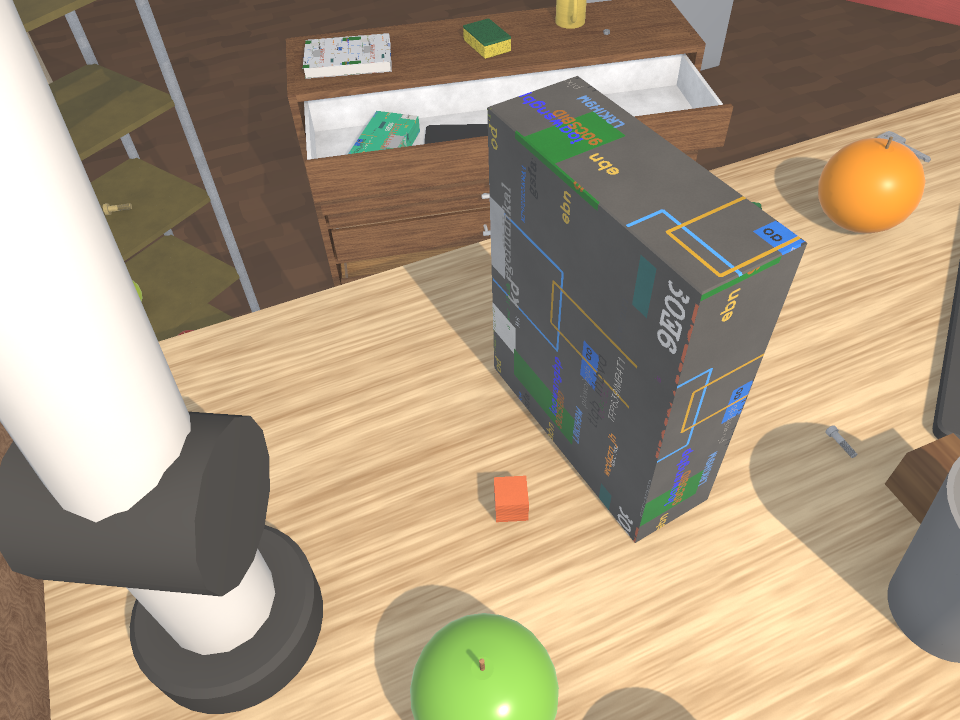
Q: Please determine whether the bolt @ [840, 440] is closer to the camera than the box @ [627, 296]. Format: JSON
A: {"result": false}
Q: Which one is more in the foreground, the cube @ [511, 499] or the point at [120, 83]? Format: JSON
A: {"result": "cube @ [511, 499]"}
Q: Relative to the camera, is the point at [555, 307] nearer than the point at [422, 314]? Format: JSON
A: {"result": true}
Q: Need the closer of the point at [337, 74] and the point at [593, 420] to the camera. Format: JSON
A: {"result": "point at [593, 420]"}
